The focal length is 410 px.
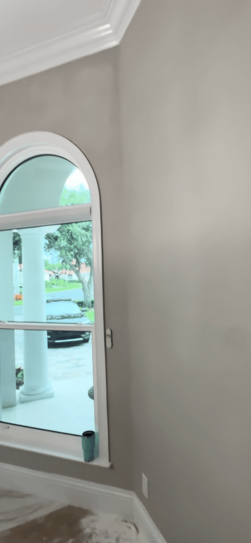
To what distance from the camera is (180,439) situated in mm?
1506

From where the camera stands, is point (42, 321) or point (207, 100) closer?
point (207, 100)

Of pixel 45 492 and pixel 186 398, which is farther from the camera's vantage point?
pixel 45 492

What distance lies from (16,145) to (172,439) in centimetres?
191

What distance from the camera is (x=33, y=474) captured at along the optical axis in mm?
2475

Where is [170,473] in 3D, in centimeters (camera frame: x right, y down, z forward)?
(18, 80, 161)

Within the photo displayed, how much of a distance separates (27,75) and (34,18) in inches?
15.7

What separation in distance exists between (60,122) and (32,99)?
0.28 metres

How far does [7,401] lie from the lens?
275cm

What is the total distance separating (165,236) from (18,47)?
165cm

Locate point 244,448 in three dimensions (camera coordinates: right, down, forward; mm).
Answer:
(320, 478, 1090)

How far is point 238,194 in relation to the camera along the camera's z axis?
3.46ft

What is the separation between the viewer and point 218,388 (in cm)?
121

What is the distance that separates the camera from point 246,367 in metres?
1.06

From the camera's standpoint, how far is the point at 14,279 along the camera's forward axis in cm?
273

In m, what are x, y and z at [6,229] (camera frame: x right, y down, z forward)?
(-0.77, -0.27, 2.69)

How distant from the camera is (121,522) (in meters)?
2.11

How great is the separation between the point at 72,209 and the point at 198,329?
4.11 feet

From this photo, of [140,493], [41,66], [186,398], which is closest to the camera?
[186,398]

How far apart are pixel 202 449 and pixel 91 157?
5.15 feet

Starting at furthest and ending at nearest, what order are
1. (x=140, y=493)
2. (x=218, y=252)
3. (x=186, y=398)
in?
(x=140, y=493)
(x=186, y=398)
(x=218, y=252)

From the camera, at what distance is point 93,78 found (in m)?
2.21
